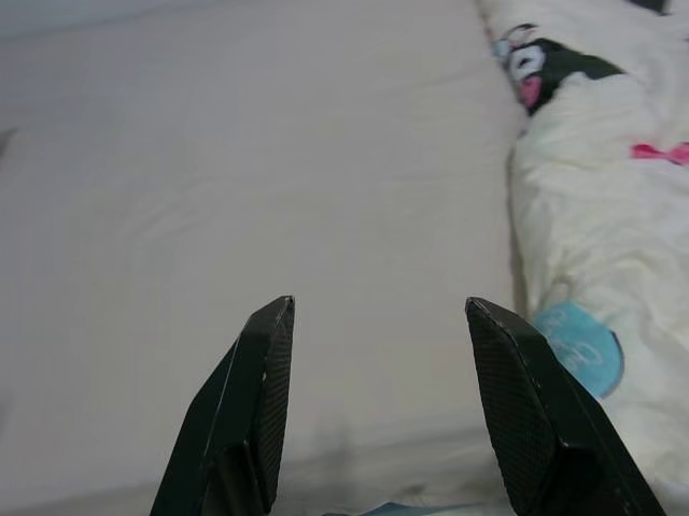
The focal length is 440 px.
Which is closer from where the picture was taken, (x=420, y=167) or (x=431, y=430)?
(x=431, y=430)

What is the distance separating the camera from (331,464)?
13.07 inches

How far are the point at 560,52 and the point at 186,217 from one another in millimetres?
510

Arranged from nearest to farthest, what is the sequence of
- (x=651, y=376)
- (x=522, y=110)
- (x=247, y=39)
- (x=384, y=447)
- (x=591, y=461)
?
(x=591, y=461) → (x=651, y=376) → (x=384, y=447) → (x=522, y=110) → (x=247, y=39)

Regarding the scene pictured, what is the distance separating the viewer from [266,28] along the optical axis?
0.783m

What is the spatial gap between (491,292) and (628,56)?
0.406m

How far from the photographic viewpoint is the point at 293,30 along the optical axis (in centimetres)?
77.1

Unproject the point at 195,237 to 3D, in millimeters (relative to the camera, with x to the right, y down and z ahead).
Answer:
(-161, -20, 472)

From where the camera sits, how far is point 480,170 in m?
0.500

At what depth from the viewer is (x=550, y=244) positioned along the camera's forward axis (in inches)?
15.03

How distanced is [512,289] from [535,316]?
2.05 inches

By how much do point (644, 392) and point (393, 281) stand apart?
0.696ft

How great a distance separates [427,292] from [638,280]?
0.537 ft

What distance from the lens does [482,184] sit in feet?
1.596

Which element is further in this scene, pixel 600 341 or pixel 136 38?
pixel 136 38

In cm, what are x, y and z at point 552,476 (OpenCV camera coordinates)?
(3.2, 3.5, 6.9)

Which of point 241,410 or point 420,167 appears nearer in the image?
point 241,410

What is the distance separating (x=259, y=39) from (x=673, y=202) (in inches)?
26.14

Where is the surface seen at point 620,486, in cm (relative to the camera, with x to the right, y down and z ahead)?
(3.8, 3.2, 6.1)

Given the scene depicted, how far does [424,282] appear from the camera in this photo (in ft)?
1.357

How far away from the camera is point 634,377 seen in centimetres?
26.8

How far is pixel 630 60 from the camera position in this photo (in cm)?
56.1

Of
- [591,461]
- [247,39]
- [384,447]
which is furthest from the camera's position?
[247,39]
